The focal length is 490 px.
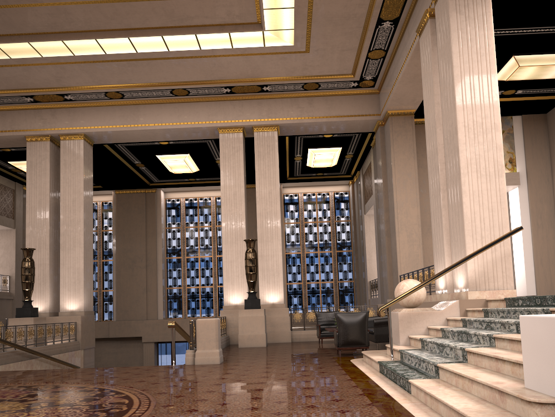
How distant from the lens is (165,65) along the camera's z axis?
43.3ft

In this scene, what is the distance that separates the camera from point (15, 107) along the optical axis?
15050 mm

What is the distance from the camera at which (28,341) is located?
40.2ft

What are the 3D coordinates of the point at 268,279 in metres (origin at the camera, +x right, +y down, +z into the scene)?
(-0.27, 2.05, 14.00)

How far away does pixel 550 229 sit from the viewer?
14067 mm

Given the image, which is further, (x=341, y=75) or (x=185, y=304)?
(x=185, y=304)

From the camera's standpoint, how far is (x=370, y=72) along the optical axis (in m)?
13.8

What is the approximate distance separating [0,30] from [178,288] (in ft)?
40.5

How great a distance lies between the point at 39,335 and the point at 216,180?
11.0 meters

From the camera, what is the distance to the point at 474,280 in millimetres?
7513

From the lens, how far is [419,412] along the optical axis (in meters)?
4.00

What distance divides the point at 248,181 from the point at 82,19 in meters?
10.4

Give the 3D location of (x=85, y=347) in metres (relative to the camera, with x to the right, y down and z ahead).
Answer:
(-5.53, 3.98, 13.79)

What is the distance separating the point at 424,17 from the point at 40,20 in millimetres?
8172

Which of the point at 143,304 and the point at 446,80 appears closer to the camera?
the point at 446,80

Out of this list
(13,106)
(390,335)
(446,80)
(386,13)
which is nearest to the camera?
(390,335)

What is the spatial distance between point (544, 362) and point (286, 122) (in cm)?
1225

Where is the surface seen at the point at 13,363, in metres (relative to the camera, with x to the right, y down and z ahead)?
(-5.63, 3.28, 10.16)

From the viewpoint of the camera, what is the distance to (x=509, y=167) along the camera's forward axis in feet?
47.7

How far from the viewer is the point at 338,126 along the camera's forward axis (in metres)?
15.2

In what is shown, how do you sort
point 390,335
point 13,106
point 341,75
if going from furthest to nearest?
point 13,106 → point 341,75 → point 390,335

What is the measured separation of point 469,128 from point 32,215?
12292 millimetres

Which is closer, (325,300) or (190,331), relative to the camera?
(190,331)
